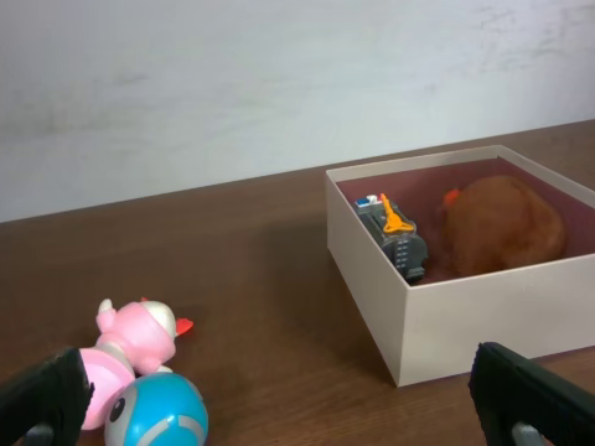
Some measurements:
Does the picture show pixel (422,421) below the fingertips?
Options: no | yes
yes

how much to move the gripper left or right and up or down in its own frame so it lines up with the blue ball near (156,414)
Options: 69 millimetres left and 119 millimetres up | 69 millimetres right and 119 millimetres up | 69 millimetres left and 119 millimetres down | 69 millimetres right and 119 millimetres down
69 millimetres left and 119 millimetres down

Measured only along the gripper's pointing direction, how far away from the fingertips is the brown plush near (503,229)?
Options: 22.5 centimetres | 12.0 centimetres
22.5 centimetres

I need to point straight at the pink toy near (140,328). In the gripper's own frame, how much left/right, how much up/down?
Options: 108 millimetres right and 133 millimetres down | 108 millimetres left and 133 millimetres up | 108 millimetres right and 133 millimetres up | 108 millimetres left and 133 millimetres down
108 millimetres left and 133 millimetres down

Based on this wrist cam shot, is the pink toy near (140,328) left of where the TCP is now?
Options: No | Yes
Yes

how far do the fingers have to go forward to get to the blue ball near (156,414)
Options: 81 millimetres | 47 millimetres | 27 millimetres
81 millimetres

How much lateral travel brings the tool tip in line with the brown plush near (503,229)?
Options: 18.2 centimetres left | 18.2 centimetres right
18.2 centimetres right

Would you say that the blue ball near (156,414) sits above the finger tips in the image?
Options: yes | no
no

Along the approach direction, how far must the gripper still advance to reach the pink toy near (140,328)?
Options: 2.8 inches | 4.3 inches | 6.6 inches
6.6 inches

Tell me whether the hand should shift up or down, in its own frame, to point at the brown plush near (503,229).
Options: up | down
down

